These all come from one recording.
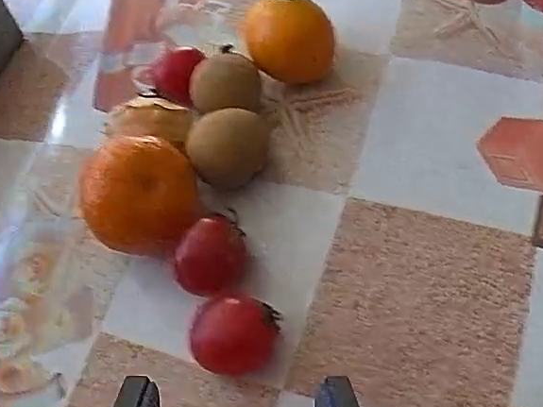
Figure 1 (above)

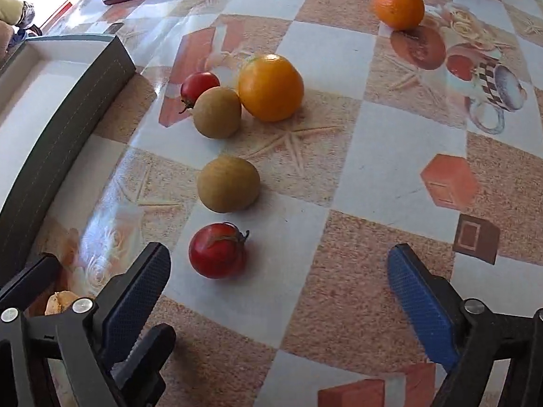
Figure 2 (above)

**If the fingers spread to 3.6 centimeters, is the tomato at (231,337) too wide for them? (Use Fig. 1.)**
no

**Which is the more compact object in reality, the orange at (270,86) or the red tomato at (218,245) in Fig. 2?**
red tomato

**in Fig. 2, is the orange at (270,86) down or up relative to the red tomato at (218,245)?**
up

